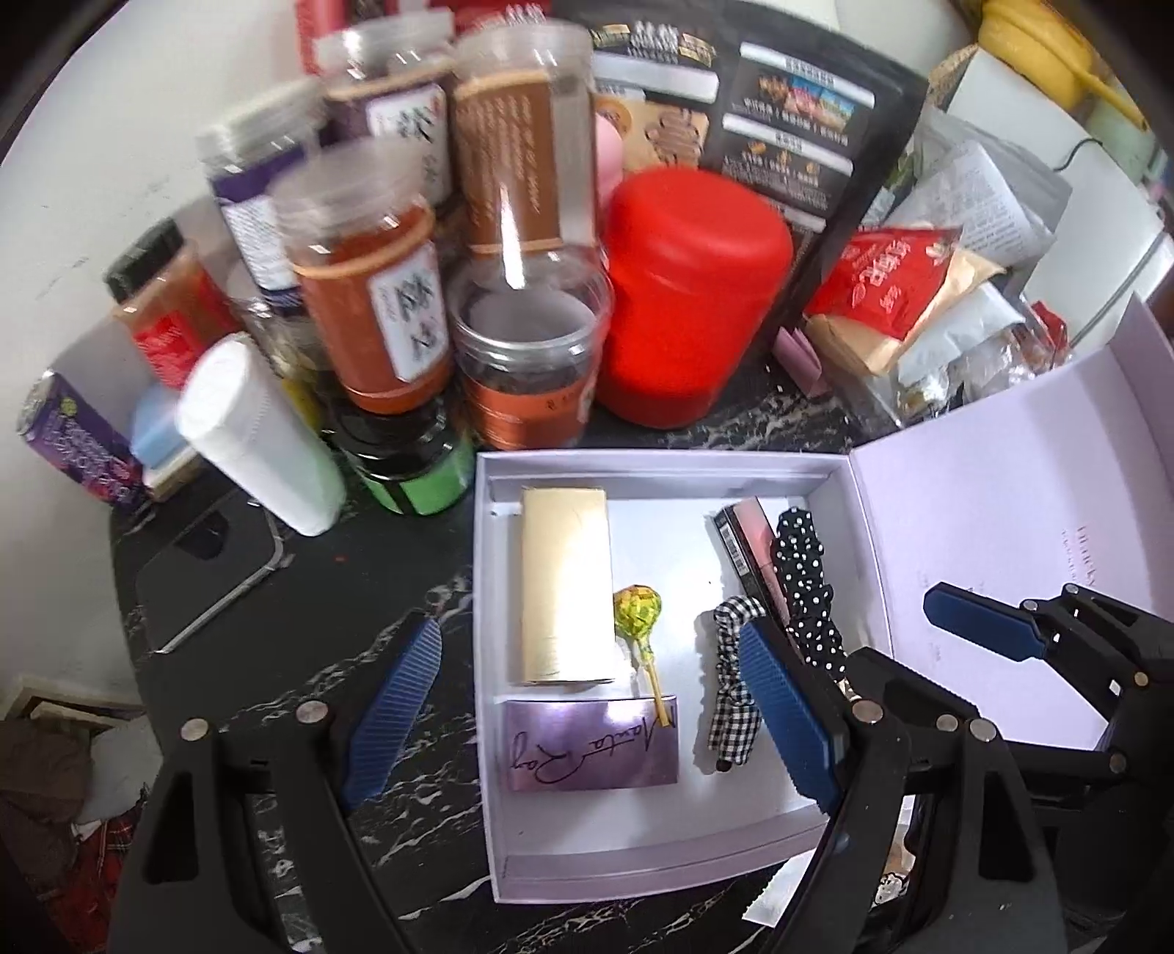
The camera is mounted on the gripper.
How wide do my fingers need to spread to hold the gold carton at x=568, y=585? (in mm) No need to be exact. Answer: 44
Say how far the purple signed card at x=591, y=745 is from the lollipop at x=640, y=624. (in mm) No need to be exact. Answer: 69
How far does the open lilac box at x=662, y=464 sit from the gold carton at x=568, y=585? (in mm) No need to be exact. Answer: 82
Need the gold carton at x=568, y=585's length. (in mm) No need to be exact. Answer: 97
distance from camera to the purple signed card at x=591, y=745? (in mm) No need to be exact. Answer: 202
